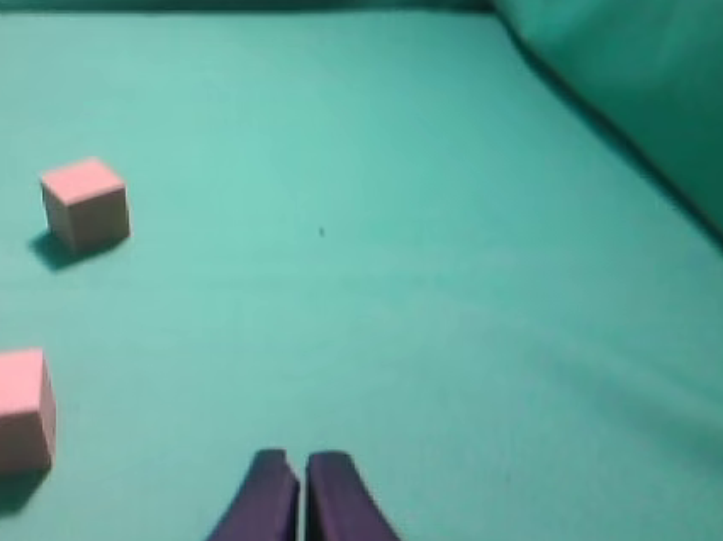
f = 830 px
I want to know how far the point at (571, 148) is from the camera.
approx. 487 mm
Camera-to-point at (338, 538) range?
approx. 89 mm
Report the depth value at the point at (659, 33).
approx. 451 mm
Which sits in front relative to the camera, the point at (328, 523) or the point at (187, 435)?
the point at (328, 523)
